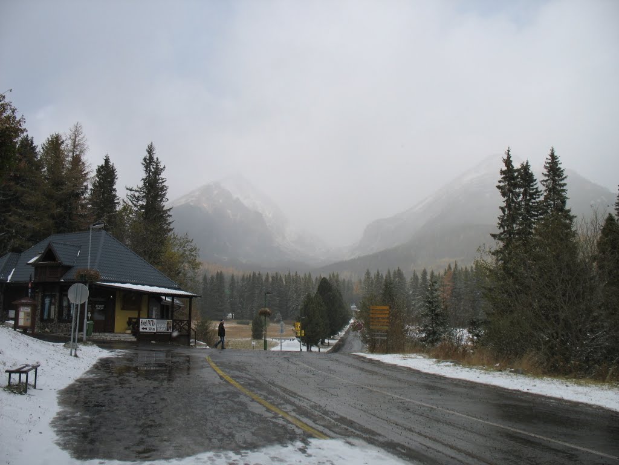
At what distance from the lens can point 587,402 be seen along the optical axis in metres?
10.2

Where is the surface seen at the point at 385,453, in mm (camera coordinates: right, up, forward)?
(981, -2827, 5754)

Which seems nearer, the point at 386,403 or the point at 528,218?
the point at 386,403

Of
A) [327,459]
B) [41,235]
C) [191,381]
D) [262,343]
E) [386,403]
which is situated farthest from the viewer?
[262,343]

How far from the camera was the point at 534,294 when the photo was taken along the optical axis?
16328mm

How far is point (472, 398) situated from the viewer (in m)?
10.4

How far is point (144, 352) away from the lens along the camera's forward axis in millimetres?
20344

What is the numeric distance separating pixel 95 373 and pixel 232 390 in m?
4.97

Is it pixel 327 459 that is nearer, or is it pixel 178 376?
pixel 327 459

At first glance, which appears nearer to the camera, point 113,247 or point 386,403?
point 386,403

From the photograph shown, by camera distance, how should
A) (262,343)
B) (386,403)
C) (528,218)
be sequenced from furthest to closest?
1. (262,343)
2. (528,218)
3. (386,403)

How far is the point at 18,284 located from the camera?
111 ft

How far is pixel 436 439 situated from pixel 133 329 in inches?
1078

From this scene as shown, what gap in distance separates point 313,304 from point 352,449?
51477 mm

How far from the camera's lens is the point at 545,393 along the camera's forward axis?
11.3 metres

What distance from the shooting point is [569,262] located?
618 inches

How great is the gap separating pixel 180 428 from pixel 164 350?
55.0 ft

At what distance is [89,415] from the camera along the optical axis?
736 cm

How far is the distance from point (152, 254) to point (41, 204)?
38.2 ft

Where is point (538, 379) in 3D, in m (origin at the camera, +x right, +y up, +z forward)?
(6.83, -4.36, 13.35)

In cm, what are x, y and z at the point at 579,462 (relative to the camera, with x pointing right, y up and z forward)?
(345, -293, 573)

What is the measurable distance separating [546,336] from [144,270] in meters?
27.9

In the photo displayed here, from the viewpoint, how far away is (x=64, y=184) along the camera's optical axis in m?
43.2
